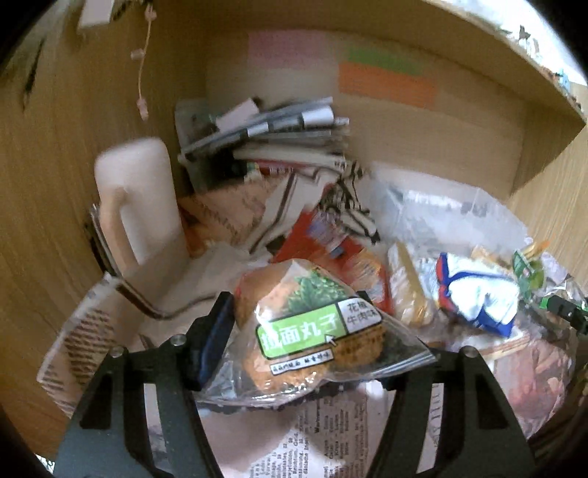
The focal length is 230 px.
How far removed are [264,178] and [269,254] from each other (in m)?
0.121

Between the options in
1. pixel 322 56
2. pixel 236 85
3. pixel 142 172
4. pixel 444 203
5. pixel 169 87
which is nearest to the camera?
pixel 142 172

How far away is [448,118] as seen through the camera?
0.347m

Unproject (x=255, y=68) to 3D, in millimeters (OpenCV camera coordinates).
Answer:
(-73, -325, 339)

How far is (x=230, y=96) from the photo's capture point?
0.373 metres

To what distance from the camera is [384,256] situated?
268 mm

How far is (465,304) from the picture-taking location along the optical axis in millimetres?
138

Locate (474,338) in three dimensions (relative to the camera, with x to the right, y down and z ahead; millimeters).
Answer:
(151, 84, 129)

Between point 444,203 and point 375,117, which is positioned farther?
point 444,203

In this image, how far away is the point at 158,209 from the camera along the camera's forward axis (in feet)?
0.617

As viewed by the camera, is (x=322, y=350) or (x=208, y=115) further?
(x=208, y=115)

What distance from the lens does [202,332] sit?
0.075 meters

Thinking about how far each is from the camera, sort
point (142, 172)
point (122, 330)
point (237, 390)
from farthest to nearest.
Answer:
point (142, 172) > point (122, 330) > point (237, 390)

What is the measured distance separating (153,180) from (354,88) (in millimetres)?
379

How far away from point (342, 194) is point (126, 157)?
313mm

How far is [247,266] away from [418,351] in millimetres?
193

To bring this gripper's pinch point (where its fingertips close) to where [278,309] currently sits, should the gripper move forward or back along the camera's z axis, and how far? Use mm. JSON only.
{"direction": "back", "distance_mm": 47}

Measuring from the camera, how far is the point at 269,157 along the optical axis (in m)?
0.350

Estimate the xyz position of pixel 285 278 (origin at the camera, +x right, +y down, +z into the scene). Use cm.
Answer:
(-0.4, 1.7, 9.5)

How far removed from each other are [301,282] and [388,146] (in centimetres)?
42.2

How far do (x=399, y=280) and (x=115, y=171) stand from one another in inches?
10.34

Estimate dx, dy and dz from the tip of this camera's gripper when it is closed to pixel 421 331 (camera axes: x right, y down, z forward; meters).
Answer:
(0.112, 0.047, 0.032)

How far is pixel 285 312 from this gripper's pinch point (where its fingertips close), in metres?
0.049

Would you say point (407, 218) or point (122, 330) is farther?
point (407, 218)

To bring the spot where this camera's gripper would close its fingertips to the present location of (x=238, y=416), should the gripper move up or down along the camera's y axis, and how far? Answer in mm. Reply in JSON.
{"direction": "down", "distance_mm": 84}

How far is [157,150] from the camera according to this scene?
173 mm

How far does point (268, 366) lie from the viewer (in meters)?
0.069
